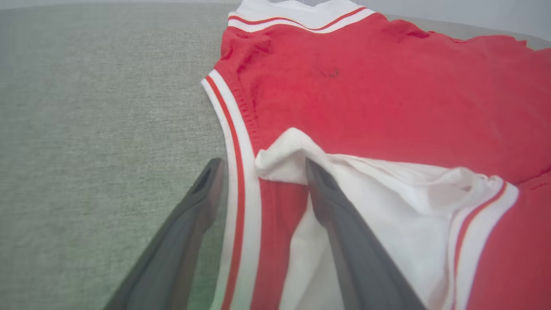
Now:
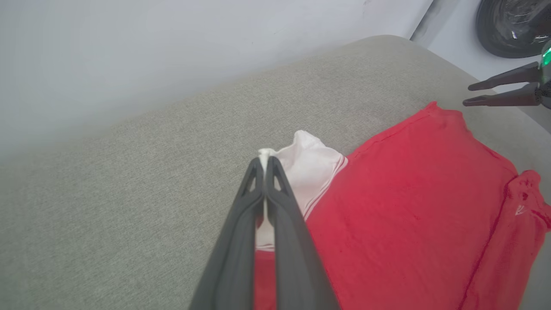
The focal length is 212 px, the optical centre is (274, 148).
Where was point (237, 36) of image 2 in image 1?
out of view
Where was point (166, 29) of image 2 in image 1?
out of view
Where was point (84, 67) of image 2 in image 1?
out of view
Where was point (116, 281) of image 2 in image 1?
[181, 113]
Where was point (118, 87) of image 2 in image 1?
out of view
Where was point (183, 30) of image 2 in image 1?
out of view
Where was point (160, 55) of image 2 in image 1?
out of view
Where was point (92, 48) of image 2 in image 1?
out of view
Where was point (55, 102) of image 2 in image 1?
out of view
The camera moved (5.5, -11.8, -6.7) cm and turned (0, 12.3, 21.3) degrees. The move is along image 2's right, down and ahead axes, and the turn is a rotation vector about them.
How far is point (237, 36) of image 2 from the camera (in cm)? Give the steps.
In image 1: out of view, so can't triangulate
Depth by eye ≈ 49.6 cm
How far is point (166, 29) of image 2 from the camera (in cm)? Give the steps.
In image 1: out of view, so can't triangulate
Depth by eye ≈ 39.9 cm
